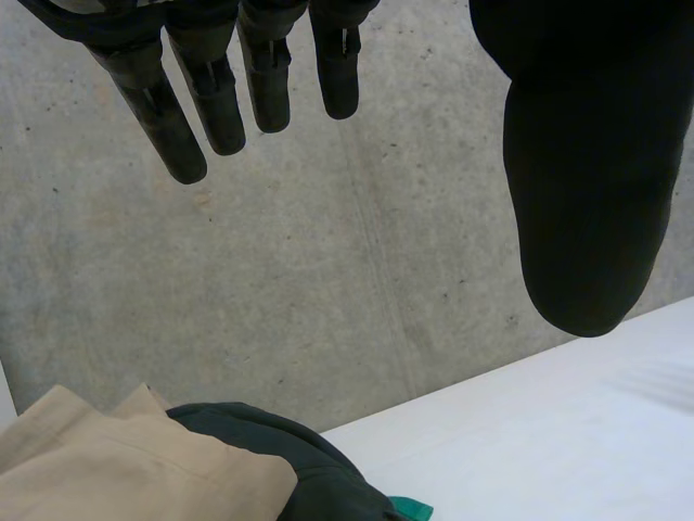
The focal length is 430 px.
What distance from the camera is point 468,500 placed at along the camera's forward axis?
415mm

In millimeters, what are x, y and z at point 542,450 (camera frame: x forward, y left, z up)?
(463, -213, -205)

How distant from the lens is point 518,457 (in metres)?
0.464

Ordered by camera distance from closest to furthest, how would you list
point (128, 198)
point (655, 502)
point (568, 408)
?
point (655, 502) → point (568, 408) → point (128, 198)

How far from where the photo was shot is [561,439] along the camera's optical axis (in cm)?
47.7

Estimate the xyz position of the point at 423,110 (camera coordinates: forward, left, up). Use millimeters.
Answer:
(738, -131, 268)

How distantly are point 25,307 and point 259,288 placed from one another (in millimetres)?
329

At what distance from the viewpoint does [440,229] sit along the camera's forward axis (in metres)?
0.741

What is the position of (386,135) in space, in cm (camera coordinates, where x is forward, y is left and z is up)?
(72.2, -6.5, 21.9)

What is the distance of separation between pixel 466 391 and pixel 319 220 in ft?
1.204

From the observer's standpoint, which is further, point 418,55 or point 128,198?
point 418,55

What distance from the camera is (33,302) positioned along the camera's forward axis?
0.602 meters

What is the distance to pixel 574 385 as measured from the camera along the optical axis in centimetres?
60.1

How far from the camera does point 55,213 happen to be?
61.0 cm

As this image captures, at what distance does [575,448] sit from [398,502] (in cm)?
20.5

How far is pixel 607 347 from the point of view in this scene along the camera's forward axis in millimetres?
704

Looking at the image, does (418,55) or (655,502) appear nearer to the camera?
(655,502)

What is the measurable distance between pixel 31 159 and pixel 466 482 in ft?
2.332

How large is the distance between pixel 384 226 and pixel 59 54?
0.550 metres

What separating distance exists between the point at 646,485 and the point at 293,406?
1.537 ft

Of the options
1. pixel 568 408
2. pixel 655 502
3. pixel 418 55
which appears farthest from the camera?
pixel 418 55

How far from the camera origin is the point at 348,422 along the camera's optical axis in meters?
0.698
